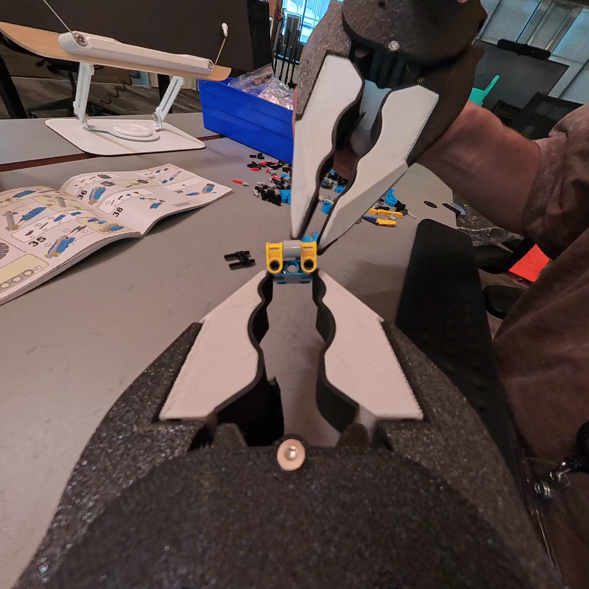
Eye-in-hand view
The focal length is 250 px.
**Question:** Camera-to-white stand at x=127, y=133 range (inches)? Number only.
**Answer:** 18

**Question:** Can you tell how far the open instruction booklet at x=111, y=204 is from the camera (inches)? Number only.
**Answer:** 11

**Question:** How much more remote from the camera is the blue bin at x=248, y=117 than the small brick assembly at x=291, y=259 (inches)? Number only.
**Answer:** 17

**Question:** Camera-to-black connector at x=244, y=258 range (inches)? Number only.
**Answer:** 11

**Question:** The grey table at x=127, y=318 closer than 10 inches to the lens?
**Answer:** Yes

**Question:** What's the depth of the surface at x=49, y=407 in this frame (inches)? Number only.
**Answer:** 6

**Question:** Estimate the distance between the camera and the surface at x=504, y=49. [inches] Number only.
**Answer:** 165

